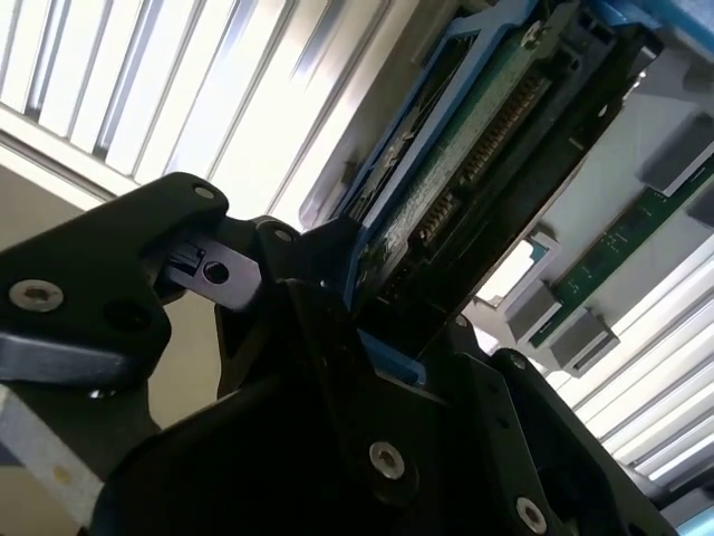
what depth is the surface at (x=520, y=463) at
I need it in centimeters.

~7.8 cm.

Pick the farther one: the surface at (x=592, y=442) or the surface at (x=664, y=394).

The surface at (x=664, y=394).

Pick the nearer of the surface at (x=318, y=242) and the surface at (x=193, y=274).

The surface at (x=193, y=274).

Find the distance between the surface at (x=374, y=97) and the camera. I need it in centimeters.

~23.3 cm.

